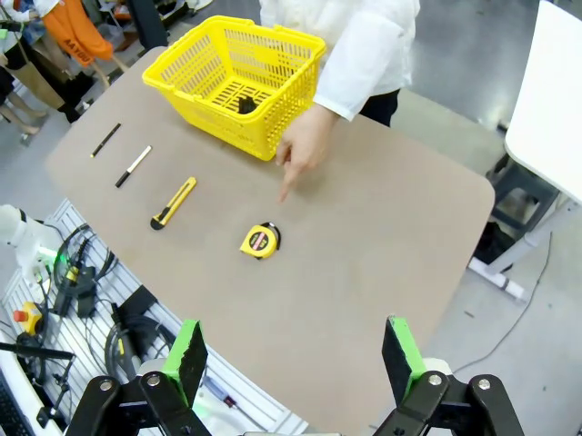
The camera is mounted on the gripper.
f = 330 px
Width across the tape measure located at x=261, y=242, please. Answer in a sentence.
The tape measure located at x=261, y=242 has a width of 7 centimeters.
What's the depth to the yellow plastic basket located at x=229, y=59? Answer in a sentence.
The yellow plastic basket located at x=229, y=59 is at a depth of 79 centimeters.
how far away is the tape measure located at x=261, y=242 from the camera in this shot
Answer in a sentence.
In camera coordinates, the tape measure located at x=261, y=242 has a depth of 62 centimeters.
